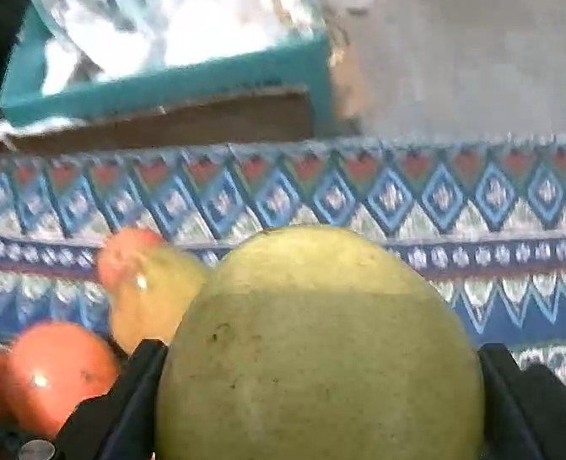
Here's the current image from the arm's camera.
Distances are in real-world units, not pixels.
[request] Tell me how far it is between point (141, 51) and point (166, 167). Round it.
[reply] ~9 in.
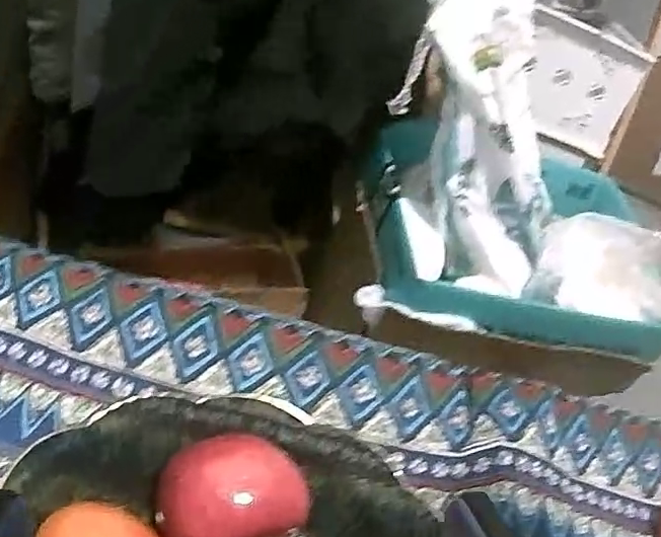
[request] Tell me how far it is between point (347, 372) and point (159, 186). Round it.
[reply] ~11 in.
